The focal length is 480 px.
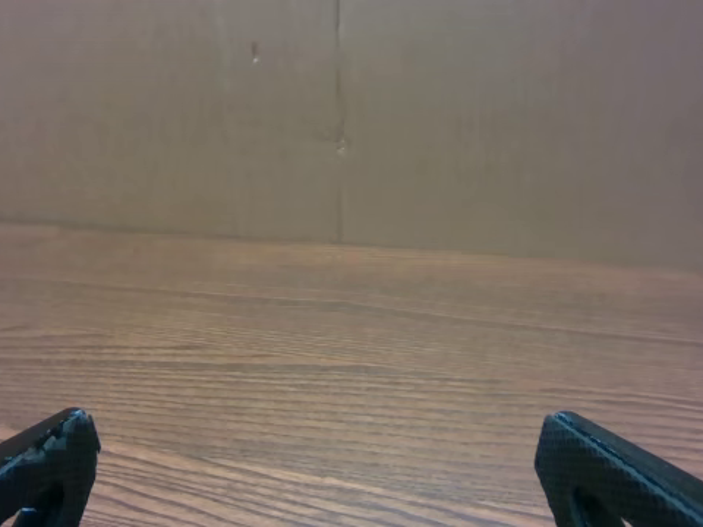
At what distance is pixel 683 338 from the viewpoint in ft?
1.510

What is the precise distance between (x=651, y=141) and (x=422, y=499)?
1.539 feet

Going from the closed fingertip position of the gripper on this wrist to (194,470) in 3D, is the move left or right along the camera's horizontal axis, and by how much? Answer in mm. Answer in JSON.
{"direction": "left", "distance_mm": 97}

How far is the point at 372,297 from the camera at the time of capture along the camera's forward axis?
1.703 ft

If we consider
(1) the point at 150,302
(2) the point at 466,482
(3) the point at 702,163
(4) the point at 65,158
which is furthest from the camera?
(4) the point at 65,158

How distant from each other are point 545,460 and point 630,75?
54.6cm

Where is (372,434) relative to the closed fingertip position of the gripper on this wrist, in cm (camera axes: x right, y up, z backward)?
(2.2, -8.8, -24.8)

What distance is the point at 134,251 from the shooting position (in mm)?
626

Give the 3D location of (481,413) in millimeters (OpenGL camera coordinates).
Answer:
(96, -113, -364)

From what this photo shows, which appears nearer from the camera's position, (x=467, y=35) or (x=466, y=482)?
(x=466, y=482)

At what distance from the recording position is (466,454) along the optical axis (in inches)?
12.89

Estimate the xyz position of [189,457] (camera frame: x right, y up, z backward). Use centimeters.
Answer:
(-11.1, -13.3, -31.7)

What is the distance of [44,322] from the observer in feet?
1.512

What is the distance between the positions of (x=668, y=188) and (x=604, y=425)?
33.7 cm

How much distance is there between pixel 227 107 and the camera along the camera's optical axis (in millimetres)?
591

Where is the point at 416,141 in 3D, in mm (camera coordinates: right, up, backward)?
(77, 147, -578)

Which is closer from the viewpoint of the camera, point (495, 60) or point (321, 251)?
point (495, 60)

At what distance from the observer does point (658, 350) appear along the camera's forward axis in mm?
442

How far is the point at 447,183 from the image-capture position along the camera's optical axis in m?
0.595

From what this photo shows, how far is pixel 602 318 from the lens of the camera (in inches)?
19.29

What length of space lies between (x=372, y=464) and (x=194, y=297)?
0.941ft

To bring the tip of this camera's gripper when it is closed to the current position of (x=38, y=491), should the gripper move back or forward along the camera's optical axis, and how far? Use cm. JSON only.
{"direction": "back", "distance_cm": 2.2}

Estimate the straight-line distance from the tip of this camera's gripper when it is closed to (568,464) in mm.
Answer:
47

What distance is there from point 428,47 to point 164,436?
46.9 centimetres

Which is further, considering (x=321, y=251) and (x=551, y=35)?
(x=321, y=251)

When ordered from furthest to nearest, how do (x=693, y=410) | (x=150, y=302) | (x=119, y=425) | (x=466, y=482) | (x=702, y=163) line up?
(x=702, y=163), (x=150, y=302), (x=693, y=410), (x=119, y=425), (x=466, y=482)

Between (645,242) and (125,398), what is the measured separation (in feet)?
1.937
